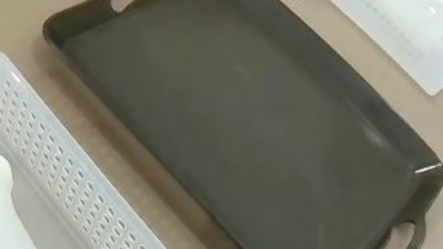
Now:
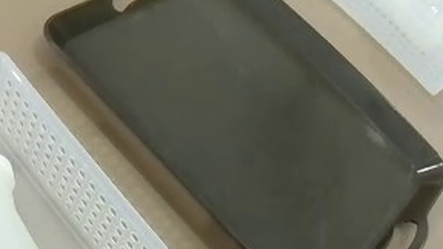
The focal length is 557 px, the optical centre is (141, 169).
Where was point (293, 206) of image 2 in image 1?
[291, 206]
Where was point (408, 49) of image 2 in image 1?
[406, 50]
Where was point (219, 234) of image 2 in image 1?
[217, 234]
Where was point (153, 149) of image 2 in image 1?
[151, 149]
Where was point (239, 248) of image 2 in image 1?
[237, 248]
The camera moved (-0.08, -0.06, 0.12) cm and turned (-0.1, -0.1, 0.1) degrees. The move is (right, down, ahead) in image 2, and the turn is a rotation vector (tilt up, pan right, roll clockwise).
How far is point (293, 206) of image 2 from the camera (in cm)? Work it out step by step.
In image 1: (291, 206)
Lens distortion: small
With the camera's turn undone = (291, 206) rotated by (0.1, 0.1, -0.1) degrees = (292, 205)
Parallax in x = 292 - 293 = -1 px, too small to triangulate
Depth by eye ≈ 50.9 cm
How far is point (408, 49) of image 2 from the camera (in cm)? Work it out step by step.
In image 1: (406, 50)
Lens distortion: too large to triangulate
Depth by eye ≈ 66.4 cm
